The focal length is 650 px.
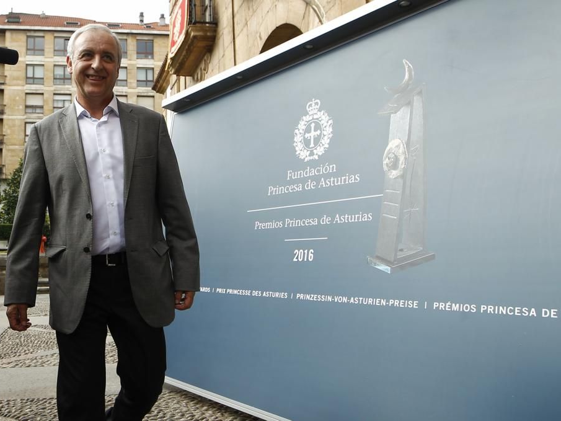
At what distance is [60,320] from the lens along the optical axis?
2.33m

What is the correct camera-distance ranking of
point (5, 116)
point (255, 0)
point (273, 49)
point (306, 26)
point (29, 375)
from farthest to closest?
point (5, 116) > point (255, 0) > point (306, 26) > point (29, 375) > point (273, 49)

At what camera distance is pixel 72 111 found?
2549mm

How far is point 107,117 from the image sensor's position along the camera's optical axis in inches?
101

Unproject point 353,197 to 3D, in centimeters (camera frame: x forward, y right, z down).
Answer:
(282, 32, -6)

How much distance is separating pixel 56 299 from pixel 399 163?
55.8 inches

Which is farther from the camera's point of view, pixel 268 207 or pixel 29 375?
pixel 29 375

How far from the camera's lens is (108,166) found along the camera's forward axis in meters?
2.48

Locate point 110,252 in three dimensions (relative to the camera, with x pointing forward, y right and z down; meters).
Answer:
(2.41, -0.63, 0.16)

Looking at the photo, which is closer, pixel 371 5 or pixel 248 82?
pixel 371 5

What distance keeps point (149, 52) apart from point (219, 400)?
65425mm

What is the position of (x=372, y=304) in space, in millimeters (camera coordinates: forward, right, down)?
(2679, 382, 387)

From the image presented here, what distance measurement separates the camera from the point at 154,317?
2.40m

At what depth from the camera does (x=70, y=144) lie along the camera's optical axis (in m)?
2.45

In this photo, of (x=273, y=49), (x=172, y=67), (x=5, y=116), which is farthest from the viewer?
(x=5, y=116)

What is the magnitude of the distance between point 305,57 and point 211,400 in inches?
79.7

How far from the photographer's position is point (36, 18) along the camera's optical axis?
6920 centimetres

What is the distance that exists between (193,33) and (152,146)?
9.14 meters

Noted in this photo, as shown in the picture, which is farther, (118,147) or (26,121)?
(26,121)

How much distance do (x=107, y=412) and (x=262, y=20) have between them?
7.03 metres

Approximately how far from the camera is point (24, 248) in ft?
7.84

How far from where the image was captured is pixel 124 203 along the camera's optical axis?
242cm

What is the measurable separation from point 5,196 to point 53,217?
5491 cm
